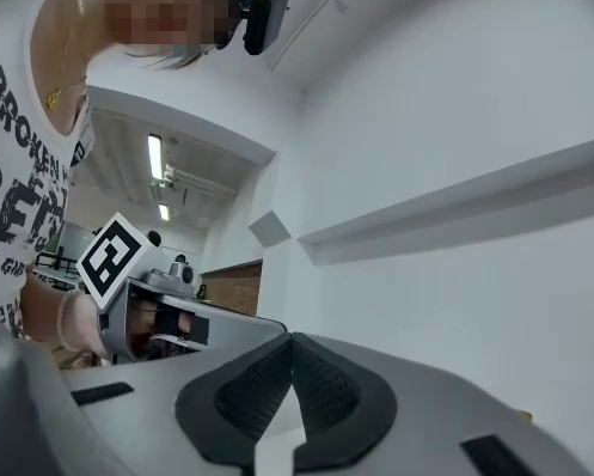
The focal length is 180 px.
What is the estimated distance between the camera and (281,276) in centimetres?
113.9

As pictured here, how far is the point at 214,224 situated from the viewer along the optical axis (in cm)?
481.6

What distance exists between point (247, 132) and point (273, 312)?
1.325 metres

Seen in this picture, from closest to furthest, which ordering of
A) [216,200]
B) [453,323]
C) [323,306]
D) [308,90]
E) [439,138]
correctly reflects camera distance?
[453,323]
[439,138]
[323,306]
[308,90]
[216,200]

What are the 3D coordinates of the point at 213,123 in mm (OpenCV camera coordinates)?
(-593, -823, 1101)

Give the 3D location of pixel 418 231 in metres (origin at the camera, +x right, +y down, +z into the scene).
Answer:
(0.510, -0.030, 0.675)

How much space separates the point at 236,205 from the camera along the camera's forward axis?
10.712 ft

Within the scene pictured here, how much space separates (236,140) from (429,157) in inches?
50.30

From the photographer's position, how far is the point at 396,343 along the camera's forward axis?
62.2cm

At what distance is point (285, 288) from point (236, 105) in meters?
1.441

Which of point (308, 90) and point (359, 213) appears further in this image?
point (308, 90)

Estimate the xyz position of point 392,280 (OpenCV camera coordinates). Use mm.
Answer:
(418, 183, 723)

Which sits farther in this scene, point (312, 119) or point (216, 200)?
point (216, 200)

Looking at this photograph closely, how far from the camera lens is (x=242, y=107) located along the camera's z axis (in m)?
1.254

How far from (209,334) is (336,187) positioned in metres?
0.938

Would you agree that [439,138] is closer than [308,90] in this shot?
Yes

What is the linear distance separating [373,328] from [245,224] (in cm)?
207.2

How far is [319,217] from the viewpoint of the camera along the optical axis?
1000 mm

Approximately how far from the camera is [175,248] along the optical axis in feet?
17.940

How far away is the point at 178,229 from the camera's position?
565.6 centimetres

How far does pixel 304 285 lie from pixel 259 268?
1022 millimetres

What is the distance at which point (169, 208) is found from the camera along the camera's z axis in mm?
4769

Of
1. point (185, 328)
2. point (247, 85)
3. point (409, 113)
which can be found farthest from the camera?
point (247, 85)
